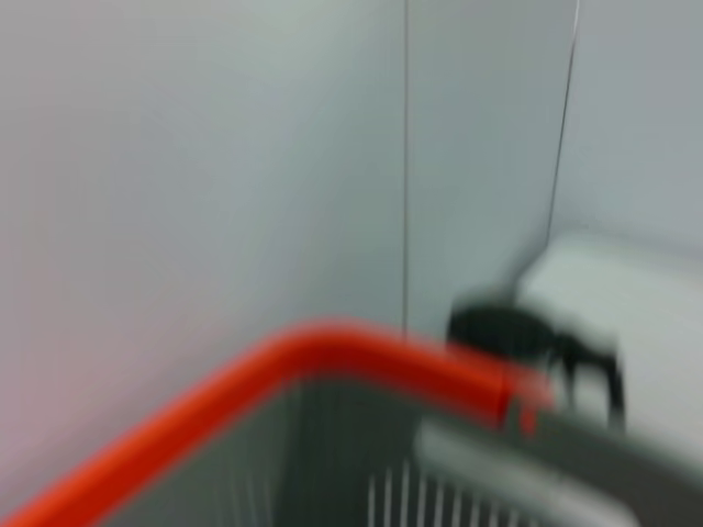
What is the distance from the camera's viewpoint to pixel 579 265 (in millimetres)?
839

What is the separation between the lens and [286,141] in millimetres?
355

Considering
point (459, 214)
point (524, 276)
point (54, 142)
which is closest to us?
point (54, 142)

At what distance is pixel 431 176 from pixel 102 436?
312 mm

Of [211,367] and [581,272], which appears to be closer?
[211,367]

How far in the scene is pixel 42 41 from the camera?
0.770 feet

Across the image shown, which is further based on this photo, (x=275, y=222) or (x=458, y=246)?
(x=458, y=246)

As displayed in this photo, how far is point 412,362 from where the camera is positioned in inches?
14.02

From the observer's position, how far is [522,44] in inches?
24.08

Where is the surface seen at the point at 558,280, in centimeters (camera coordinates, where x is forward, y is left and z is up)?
(81.7, -26.0, -1.6)

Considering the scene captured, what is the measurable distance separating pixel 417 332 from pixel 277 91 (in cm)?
28.9

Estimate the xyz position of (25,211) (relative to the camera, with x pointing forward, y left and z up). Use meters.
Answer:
(0.247, 0.116, 0.021)

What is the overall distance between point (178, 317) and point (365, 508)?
16.0 centimetres

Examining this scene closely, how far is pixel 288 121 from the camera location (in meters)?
0.353

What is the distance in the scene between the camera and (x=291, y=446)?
36.6cm

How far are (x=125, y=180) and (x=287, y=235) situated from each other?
0.116 m

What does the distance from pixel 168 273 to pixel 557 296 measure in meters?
0.578

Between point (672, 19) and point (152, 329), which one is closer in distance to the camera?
point (152, 329)

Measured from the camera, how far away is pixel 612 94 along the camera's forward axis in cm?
74.4

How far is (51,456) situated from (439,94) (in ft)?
1.155

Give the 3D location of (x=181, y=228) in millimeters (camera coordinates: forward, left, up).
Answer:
(309, 75, 18)

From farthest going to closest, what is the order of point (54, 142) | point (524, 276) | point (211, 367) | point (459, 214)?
1. point (524, 276)
2. point (459, 214)
3. point (211, 367)
4. point (54, 142)

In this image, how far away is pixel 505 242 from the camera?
0.715 metres
